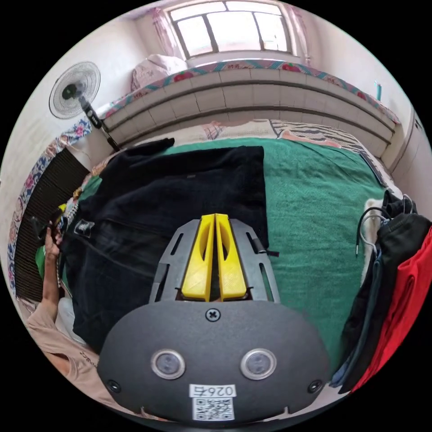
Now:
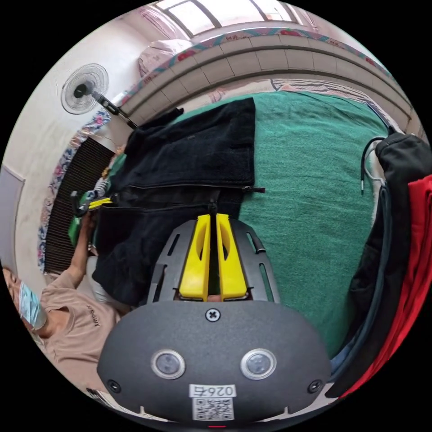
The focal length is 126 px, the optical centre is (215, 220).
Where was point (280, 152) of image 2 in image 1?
[293, 222]
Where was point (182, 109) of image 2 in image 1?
[172, 139]
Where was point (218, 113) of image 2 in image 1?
[222, 155]
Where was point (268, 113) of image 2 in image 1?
[277, 168]
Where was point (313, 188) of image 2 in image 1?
[322, 260]
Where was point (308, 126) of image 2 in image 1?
[314, 188]
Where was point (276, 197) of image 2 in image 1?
[292, 273]
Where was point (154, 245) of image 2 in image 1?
hidden
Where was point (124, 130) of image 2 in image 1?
[103, 147]
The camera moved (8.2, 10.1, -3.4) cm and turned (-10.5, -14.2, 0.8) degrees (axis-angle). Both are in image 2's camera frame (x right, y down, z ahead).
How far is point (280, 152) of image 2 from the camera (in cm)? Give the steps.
Same point in image 1: (293, 222)
Lens distortion: too large to triangulate
Depth ≈ 21.8 cm
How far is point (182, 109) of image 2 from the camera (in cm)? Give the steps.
Same point in image 1: (172, 139)
Lens distortion: too large to triangulate
Depth ≈ 46.8 cm
